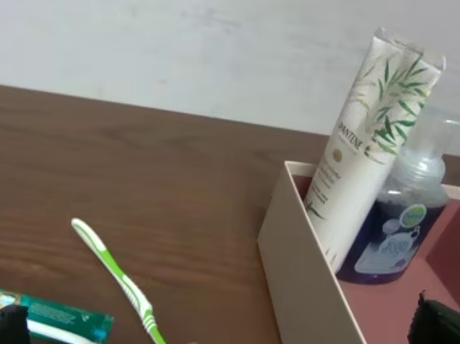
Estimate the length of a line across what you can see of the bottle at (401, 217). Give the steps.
Actual size ≈ 15.7 cm
Edges: (369, 283), (451, 119)
Size in the image = √((451 - 369)² + (283 - 119)²) = 183 px
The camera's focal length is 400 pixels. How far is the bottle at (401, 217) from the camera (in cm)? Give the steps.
Depth = focal length · actual size / size in the image = 400 · 15.7 / 183 = 34.3 cm
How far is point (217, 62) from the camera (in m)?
0.577
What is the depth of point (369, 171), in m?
0.270
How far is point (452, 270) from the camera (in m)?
0.383
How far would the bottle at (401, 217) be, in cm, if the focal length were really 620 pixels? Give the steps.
Depth = focal length · actual size / size in the image = 620 · 15.7 / 183 = 53.2 cm
